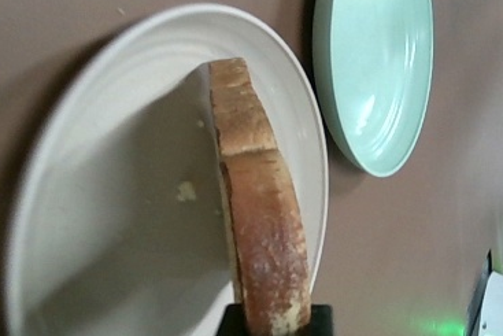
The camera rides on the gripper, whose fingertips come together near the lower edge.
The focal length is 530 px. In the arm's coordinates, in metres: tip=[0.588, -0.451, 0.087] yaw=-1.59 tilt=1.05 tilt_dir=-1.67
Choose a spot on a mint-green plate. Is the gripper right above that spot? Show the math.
Mint-green plate: pixel (374, 17)
Going straight down, the gripper lands at: (93, 279)
Offset right in the picture: about 0.284 m
Offset up in the picture: about 0.112 m
Picture right, in the arm's axes = (cos(yaw), sin(yaw)) = (cos(-1.59), sin(-1.59)) = (-0.019, -1.000)
Picture up, in the arm's axes = (-sin(yaw), cos(yaw)) = (1.000, -0.019)
Move = offset right * picture right + offset up * picture up = 0.284 * (-0.019, -1.000) + 0.112 * (1.000, -0.019) = (0.107, -0.286) m
New position = tip + move = (0.588, -0.451) + (0.107, -0.286) = (0.695, -0.737) m
Length of the move = sqrt(0.107^2 + (-0.286)^2) = 0.305 m
Lined up (within 0.02 m)? 0.305 >= 0.02, so no
